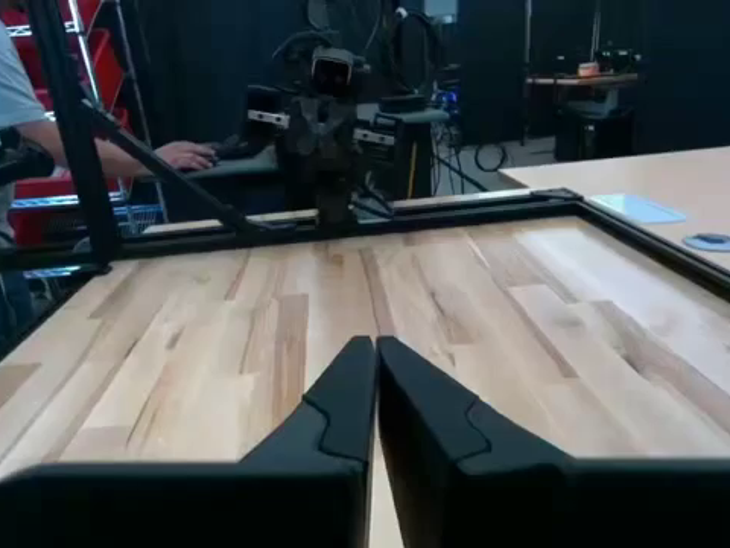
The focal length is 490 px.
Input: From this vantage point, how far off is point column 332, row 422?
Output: About 66 millimeters.
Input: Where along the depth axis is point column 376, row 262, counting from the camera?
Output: Estimated at 656 millimeters.
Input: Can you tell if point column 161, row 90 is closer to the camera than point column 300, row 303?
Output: No.
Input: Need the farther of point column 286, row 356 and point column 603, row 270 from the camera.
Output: Point column 603, row 270.
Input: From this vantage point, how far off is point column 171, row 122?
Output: The camera is 2202 millimeters from point column 171, row 122.
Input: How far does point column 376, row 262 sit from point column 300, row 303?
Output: Just about 140 millimeters.
